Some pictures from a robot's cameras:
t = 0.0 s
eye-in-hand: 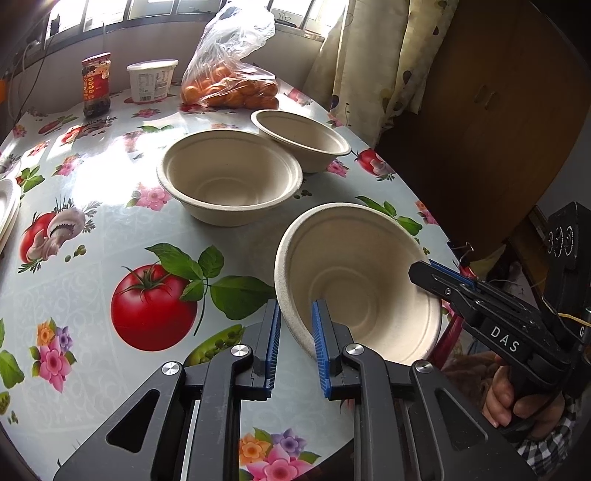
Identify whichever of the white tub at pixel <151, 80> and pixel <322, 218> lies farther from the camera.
Farther: the white tub at pixel <151, 80>
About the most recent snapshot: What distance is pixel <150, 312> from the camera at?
Roughly 0.132 metres from the viewpoint.
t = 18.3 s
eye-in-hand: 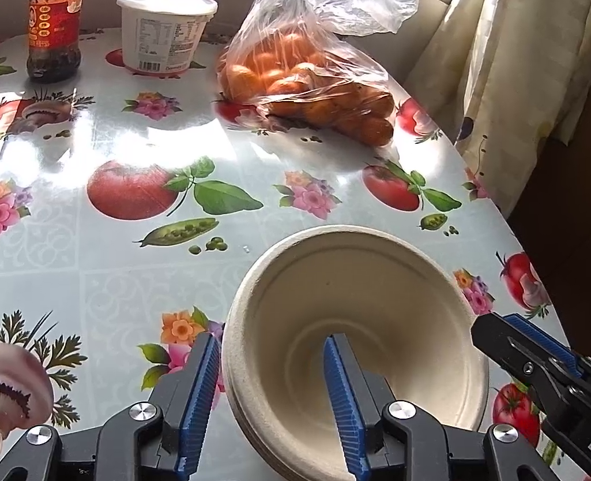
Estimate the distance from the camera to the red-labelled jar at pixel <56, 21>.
I'd say 0.244 metres.
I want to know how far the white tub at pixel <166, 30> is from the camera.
Looks like 0.312 metres.
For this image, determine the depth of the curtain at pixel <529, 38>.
0.394 metres or so.
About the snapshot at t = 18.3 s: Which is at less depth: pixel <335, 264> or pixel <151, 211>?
I'd say pixel <335, 264>.
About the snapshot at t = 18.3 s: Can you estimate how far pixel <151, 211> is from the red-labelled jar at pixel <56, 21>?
~0.245 metres
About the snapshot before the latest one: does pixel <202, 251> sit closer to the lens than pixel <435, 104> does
yes
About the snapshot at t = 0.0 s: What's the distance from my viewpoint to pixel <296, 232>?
0.145 metres, roughly.
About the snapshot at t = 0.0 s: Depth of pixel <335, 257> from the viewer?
About 0.180 metres from the camera.
